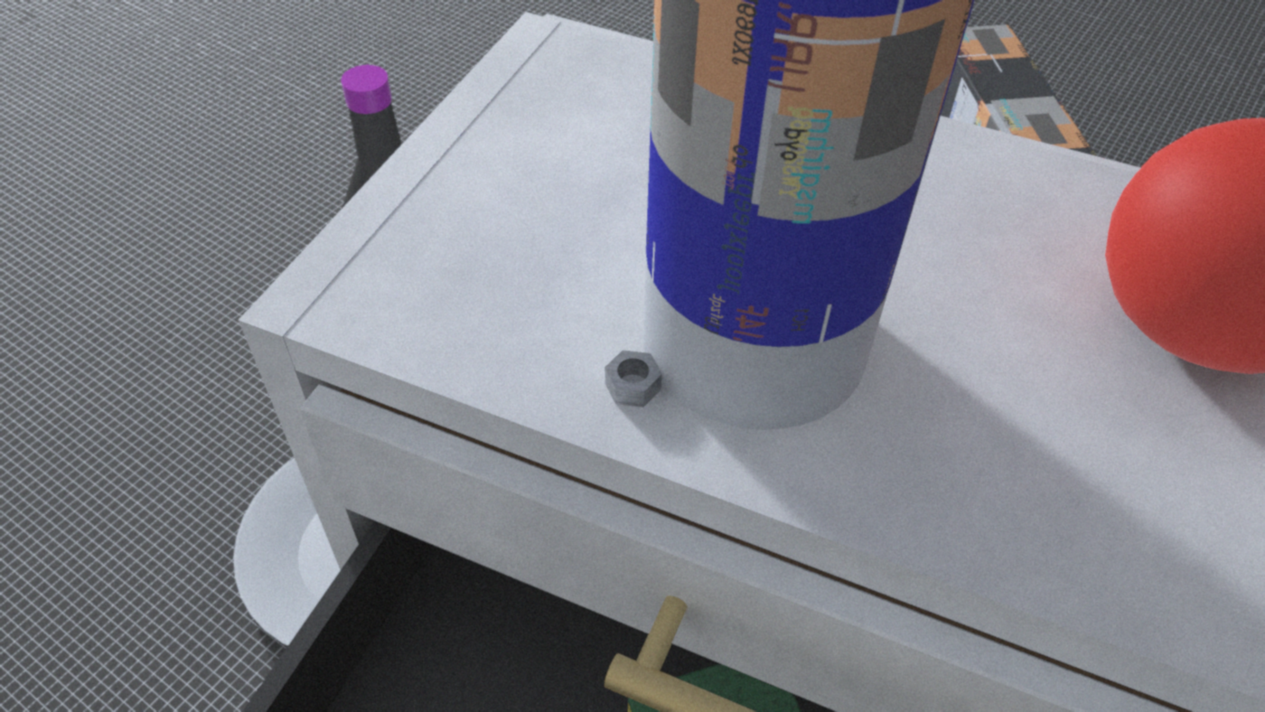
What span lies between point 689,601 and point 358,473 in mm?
128

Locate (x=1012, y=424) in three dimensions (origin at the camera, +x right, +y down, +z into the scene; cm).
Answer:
(12.1, 2.2, 32.9)

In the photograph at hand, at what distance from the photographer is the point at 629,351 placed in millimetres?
335

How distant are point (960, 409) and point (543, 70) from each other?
9.20 inches

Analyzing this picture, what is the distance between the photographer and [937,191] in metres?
0.402

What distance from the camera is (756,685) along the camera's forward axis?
0.409 m

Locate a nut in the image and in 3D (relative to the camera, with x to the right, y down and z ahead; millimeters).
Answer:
(632,367), at (0, 4, 337)

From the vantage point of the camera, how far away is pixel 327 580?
766mm

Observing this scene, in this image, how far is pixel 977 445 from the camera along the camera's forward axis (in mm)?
323

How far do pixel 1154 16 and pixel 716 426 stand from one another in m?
1.235

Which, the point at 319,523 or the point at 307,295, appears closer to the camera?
the point at 307,295

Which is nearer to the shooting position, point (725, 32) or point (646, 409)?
point (725, 32)

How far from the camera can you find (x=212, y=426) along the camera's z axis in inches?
33.85

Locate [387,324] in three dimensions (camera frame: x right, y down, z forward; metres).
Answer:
(-0.084, -0.011, 0.352)

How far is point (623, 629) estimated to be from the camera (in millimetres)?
458

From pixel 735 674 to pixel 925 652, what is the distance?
0.416 ft

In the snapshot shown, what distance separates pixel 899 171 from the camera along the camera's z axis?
25.7 cm

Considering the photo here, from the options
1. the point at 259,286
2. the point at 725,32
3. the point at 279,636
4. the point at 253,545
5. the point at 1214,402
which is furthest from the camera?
the point at 259,286
